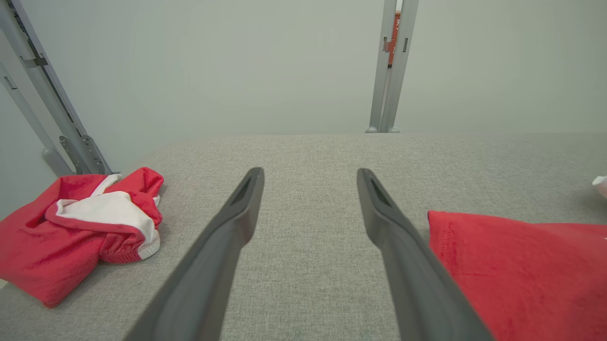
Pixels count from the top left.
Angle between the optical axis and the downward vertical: 53 degrees
